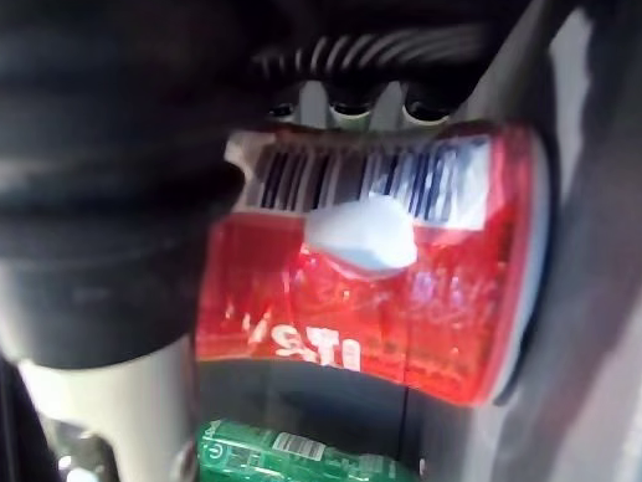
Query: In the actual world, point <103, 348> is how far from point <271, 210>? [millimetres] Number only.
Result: 42
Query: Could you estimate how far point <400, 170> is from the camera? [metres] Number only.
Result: 0.079
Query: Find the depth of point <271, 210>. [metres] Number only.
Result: 0.081
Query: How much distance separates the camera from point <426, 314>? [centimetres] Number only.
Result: 7.6
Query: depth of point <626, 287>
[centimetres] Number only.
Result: 5.0
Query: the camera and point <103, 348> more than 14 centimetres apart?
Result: no
